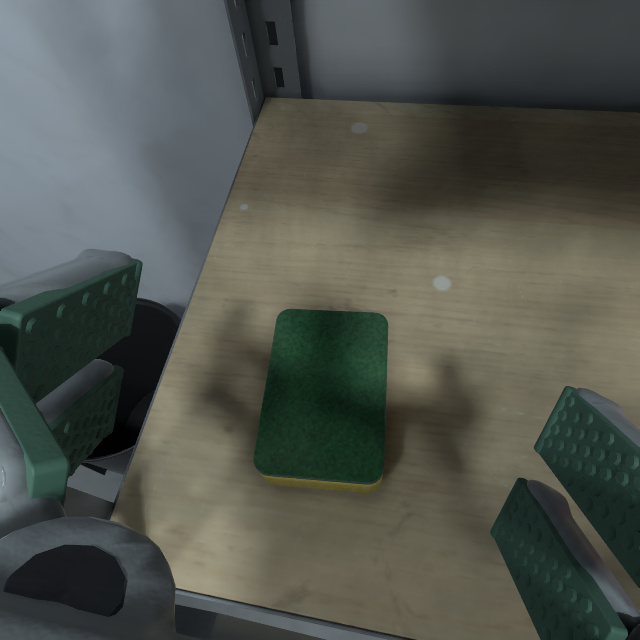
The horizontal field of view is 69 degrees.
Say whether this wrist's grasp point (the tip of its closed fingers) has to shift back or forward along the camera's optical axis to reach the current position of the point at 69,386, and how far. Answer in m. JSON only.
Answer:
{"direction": "back", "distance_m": 0.019}

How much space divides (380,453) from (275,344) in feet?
0.271

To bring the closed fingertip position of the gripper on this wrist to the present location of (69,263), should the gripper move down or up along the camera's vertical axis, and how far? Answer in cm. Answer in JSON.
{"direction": "up", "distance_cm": 3.6}

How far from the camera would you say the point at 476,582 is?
0.225 m

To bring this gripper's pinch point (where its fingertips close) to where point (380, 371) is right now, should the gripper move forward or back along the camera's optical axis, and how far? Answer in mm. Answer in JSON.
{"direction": "forward", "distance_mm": 122}

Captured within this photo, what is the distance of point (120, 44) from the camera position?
17.05 inches

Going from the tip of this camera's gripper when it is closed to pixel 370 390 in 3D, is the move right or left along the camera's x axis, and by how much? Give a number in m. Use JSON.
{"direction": "right", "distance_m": 0.023}

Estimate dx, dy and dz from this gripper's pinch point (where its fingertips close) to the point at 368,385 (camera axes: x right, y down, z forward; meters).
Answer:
(0.022, 0.011, 0.119)

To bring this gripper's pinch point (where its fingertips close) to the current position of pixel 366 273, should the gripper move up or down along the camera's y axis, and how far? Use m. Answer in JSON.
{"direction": "up", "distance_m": 0.056}

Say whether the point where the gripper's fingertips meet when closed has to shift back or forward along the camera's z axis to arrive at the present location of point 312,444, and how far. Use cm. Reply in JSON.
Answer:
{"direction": "forward", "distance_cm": 10.6}

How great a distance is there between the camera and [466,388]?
0.900 feet

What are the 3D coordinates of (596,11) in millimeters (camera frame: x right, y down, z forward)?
(204, -227, 344)

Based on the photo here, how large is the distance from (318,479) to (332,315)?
91mm

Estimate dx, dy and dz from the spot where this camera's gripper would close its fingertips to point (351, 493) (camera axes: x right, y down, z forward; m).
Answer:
(0.014, 0.069, 0.123)

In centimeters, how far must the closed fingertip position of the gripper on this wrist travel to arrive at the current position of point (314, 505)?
14.3

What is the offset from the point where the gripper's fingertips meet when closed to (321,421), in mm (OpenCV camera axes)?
(-2, 28, 111)

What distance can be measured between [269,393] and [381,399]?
0.194ft

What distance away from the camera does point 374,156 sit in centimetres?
37.9

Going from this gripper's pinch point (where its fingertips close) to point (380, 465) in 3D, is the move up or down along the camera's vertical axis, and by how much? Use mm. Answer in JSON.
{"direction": "down", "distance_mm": 46}

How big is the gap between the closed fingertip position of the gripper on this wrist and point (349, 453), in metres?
0.111
